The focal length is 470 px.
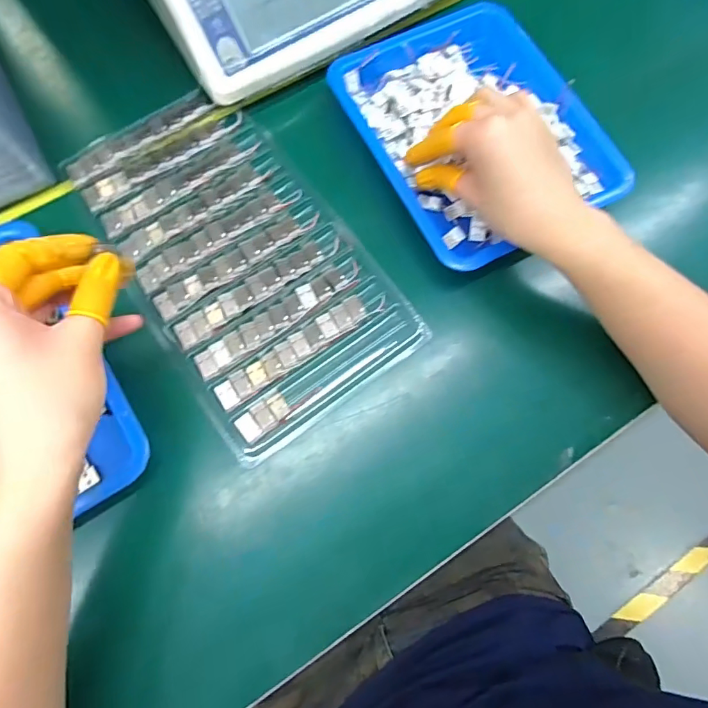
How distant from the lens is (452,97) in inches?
15.47

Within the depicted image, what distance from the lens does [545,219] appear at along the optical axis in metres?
0.291

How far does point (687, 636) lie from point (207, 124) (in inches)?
43.87

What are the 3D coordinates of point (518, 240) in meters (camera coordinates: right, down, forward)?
(0.108, -0.075, 0.307)

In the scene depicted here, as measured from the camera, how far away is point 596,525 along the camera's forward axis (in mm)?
1050

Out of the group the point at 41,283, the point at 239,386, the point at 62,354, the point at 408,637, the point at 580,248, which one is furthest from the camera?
the point at 408,637

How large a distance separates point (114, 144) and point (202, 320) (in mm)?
177

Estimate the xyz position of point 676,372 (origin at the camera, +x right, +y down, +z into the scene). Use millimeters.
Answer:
(207, 12, 300)

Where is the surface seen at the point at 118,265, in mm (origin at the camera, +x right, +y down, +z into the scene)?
(-132, -49, 261)

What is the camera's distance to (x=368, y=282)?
356 millimetres

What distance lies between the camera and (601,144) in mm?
373

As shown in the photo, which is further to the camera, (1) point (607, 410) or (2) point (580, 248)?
(1) point (607, 410)

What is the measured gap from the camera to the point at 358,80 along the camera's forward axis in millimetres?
397

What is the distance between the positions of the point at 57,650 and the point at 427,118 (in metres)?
0.425

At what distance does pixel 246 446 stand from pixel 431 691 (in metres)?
0.253

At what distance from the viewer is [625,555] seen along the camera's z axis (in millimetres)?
1000

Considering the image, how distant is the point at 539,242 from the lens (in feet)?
0.983

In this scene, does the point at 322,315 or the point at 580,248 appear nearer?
the point at 580,248

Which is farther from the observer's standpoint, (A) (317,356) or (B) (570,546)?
(B) (570,546)

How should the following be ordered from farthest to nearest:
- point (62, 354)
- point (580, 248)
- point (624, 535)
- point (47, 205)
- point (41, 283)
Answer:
point (624, 535) > point (47, 205) > point (580, 248) > point (41, 283) > point (62, 354)

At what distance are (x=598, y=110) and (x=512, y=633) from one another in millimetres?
668

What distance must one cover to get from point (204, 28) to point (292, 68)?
2.79 inches

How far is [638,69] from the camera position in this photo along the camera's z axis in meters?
0.603
